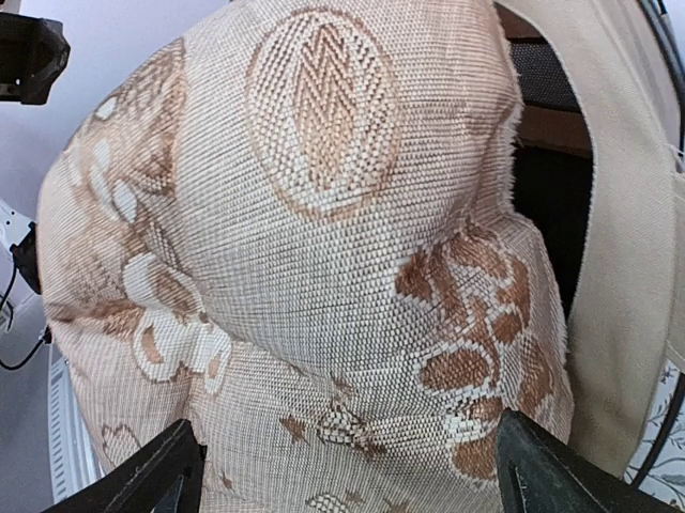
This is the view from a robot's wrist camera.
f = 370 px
How far must the jaws travel forward to reach the level of the patterned cream-and-brown cushion @ (338, 157)? (Unit: mm) Reply in plain English. -> The patterned cream-and-brown cushion @ (338, 157) is 47 millimeters ahead.
How far laterally do the gripper fingers have to travel to be aligned with the patterned cream-and-brown cushion @ (338, 157)? (Unit: mm) Reply in plain English. -> Around 3 millimeters to the left.
Up or down, in the image from the gripper's camera, to point the fingers at the patterned cream-and-brown cushion @ (338, 157)? Reply in plain English. -> Go up.
